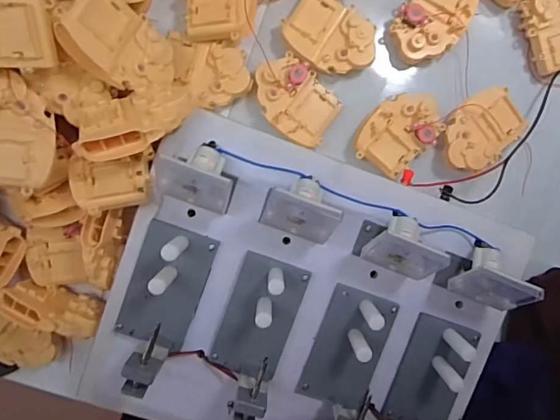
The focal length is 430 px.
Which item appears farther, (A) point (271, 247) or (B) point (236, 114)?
(B) point (236, 114)

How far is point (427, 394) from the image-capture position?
451mm

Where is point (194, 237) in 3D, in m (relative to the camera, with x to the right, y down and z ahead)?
(-0.084, 0.028, 0.432)

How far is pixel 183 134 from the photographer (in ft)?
1.400

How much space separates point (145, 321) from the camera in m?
0.434

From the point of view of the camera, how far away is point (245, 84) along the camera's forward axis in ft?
1.500

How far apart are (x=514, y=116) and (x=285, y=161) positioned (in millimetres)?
267

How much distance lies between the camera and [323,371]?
444mm

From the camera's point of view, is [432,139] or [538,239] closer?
[432,139]

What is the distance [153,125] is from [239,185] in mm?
100

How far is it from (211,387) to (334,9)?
417mm

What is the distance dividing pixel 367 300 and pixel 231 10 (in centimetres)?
31.9

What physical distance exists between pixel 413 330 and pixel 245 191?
0.752 ft

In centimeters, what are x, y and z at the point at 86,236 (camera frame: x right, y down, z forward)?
(-18.9, 2.6, 43.6)

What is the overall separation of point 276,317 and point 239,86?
0.791ft

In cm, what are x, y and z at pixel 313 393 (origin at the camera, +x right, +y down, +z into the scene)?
(3.5, 19.1, 44.7)

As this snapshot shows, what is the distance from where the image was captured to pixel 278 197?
0.376 meters

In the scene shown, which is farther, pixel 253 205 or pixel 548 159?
pixel 548 159

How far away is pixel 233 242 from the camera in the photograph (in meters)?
0.436

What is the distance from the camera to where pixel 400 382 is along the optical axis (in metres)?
0.454

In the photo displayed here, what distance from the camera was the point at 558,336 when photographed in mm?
487
